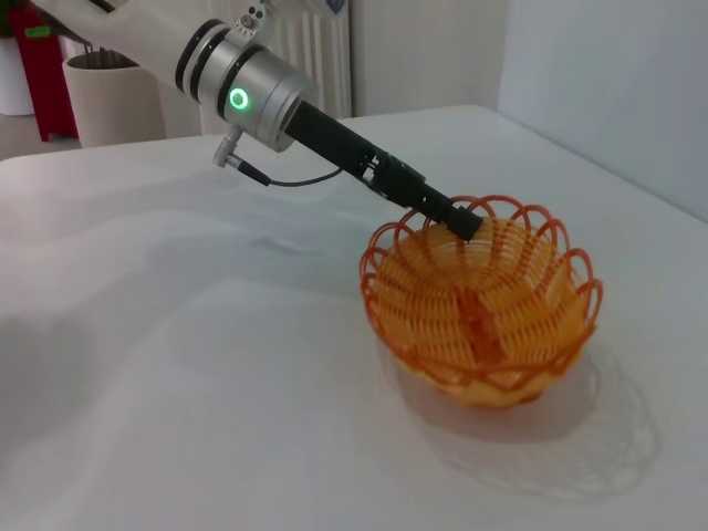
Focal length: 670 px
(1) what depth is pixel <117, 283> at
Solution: 50.2 cm
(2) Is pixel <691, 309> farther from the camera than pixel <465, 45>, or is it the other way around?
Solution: pixel <465, 45>
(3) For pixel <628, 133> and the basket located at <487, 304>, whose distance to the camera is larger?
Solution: pixel <628, 133>
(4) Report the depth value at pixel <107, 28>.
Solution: 41.3 cm
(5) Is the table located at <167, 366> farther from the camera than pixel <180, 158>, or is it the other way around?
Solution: pixel <180, 158>
